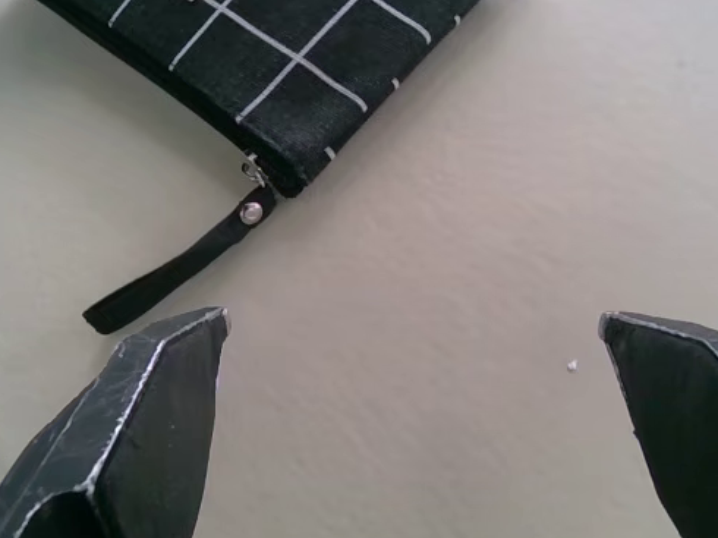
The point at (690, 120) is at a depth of 189 mm.
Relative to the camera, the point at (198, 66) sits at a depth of 214 mm.
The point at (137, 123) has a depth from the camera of 226 mm.
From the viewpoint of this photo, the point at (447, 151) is 204 mm away.
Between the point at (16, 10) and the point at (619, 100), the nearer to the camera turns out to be the point at (619, 100).
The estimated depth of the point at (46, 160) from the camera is 229 mm.
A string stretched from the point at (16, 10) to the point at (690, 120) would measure 290 mm.
